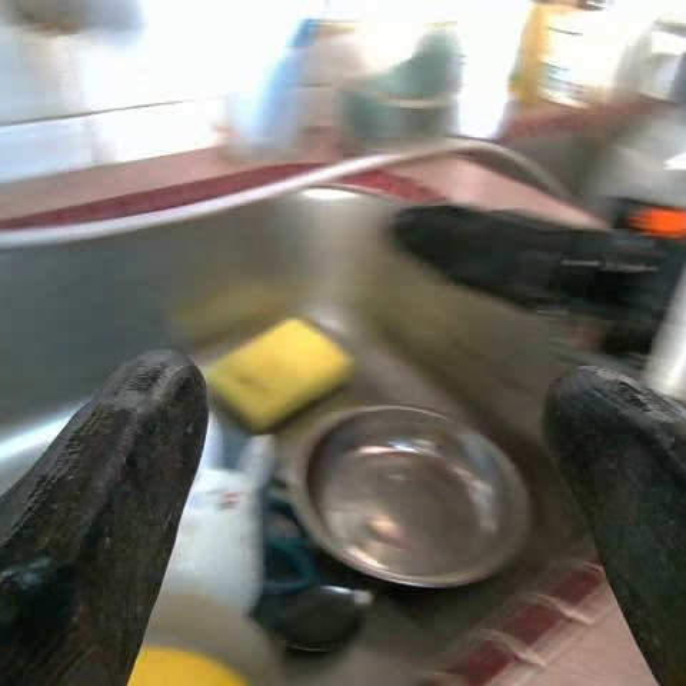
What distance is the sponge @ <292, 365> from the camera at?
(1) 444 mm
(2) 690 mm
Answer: (1) 444 mm
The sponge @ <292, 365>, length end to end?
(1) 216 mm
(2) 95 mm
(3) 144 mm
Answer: (2) 95 mm
